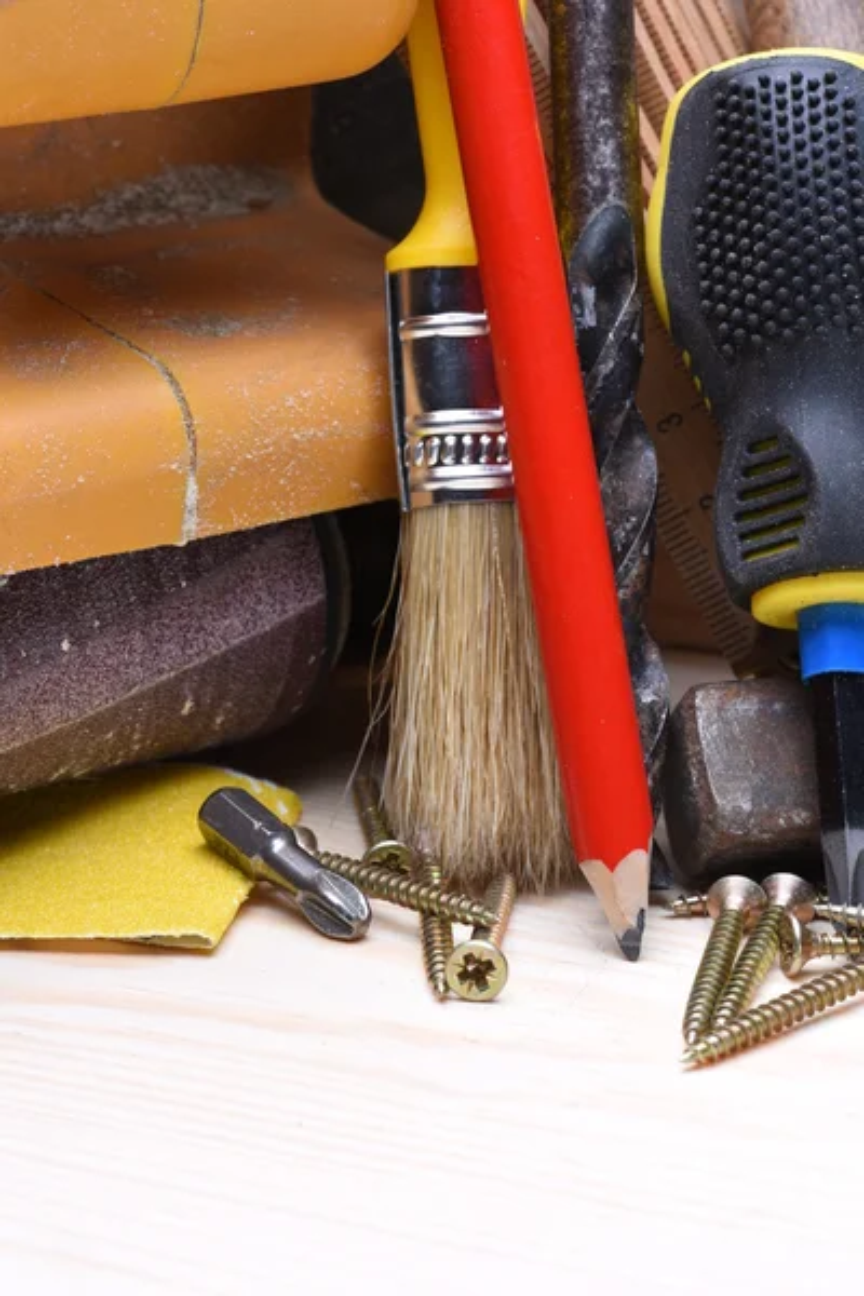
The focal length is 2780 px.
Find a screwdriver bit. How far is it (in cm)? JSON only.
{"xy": [281, 862], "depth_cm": 32.3}
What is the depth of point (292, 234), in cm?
37.6
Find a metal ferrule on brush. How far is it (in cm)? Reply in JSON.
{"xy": [446, 389], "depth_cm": 32.6}
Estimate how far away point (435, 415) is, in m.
0.326
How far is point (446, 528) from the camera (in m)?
0.328
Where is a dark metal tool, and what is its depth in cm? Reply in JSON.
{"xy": [741, 783], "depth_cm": 32.4}
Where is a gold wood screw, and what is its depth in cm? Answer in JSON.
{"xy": [407, 891], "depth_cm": 32.1}
